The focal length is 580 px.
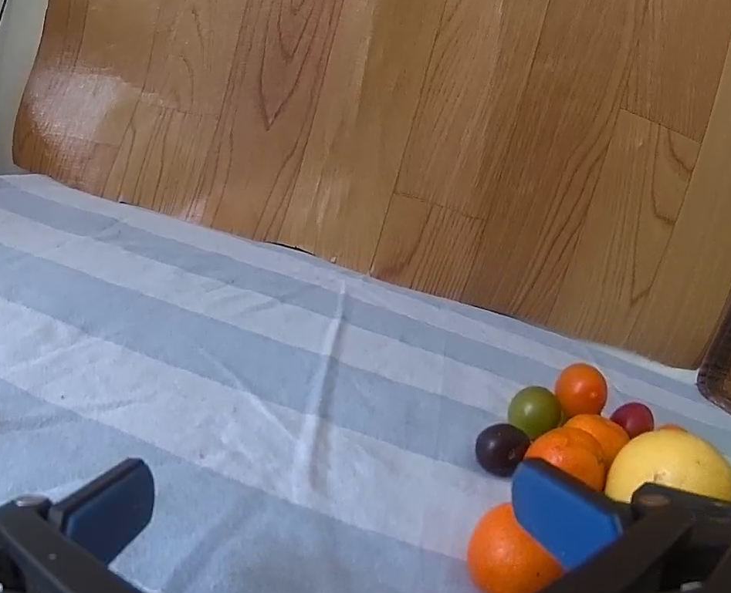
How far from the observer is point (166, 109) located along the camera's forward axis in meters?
0.524

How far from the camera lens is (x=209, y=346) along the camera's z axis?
0.290 meters

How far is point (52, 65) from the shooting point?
521 millimetres

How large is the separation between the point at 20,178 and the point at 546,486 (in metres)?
0.534

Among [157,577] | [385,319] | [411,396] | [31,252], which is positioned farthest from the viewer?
[385,319]

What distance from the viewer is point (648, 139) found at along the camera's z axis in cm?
47.8

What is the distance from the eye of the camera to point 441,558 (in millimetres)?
193

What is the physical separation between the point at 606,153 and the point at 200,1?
408 millimetres

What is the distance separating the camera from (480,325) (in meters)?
0.477

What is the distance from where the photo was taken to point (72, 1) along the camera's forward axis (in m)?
0.499

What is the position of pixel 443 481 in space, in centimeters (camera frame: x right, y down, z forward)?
(3.4, 8.0, 23.9)

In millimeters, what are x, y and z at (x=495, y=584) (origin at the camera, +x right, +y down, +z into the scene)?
(44, 95, 172)

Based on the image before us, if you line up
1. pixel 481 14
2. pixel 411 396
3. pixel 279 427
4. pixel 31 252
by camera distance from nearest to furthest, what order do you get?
1. pixel 279 427
2. pixel 411 396
3. pixel 31 252
4. pixel 481 14

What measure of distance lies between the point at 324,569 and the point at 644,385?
38.5 centimetres

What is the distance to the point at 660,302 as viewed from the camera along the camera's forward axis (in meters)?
0.523

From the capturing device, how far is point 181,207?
1.718 feet

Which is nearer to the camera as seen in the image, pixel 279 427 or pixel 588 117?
pixel 279 427

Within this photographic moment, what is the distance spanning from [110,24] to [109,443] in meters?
0.486

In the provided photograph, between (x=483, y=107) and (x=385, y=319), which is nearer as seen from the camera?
(x=385, y=319)

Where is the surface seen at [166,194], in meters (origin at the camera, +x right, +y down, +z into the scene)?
(-0.189, -0.099, 0.524)

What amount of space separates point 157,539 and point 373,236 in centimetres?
40.0

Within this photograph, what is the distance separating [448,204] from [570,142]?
12.9 cm

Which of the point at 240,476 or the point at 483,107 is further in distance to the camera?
the point at 483,107
